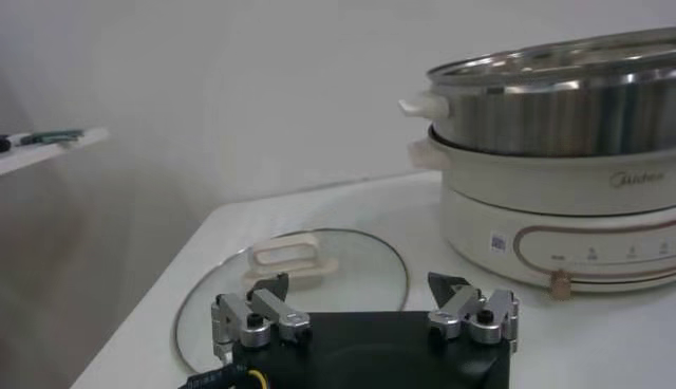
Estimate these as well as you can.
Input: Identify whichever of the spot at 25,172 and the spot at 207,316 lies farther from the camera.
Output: Farther: the spot at 25,172
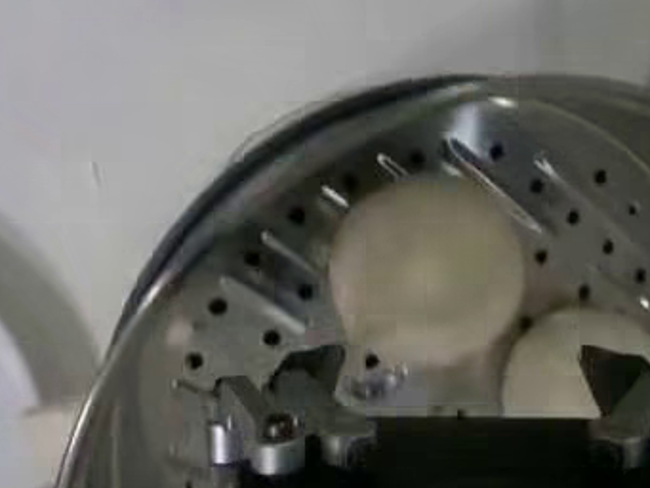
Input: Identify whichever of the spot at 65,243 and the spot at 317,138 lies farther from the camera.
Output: Farther: the spot at 65,243
